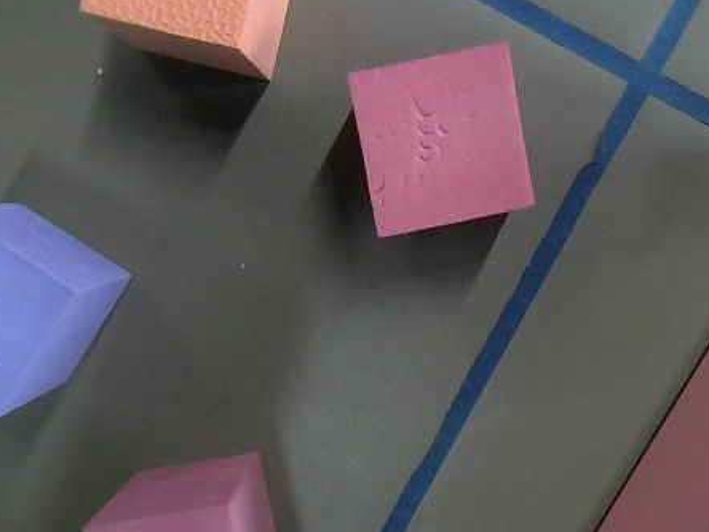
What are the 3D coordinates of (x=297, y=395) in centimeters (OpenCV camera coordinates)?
(-2.7, 6.1, 34.7)

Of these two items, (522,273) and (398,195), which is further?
(522,273)

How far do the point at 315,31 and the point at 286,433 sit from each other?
185mm

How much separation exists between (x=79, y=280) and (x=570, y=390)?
221 mm

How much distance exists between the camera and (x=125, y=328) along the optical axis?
350 mm

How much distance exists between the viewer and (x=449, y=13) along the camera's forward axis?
32.9 cm

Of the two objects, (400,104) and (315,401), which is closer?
(400,104)

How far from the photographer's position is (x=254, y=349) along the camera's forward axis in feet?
1.137

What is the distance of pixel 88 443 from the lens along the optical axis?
0.355m

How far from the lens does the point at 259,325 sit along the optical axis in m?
0.345

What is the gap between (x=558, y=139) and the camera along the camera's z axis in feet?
1.081

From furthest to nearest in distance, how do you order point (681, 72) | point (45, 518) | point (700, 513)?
point (45, 518)
point (681, 72)
point (700, 513)

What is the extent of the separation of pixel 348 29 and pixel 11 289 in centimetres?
17.8

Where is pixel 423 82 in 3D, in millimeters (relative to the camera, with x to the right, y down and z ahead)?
(26, -68, 275)

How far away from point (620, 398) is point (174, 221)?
0.730 ft

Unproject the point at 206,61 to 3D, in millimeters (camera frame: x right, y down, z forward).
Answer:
(-64, -88, 326)

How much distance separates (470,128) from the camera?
275 millimetres

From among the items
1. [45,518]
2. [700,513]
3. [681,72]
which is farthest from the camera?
[45,518]

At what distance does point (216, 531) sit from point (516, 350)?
15.3cm

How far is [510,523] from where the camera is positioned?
345 millimetres

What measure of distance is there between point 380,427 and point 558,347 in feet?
0.299

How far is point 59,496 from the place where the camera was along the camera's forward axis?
358mm

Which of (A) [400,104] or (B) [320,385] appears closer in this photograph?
(A) [400,104]
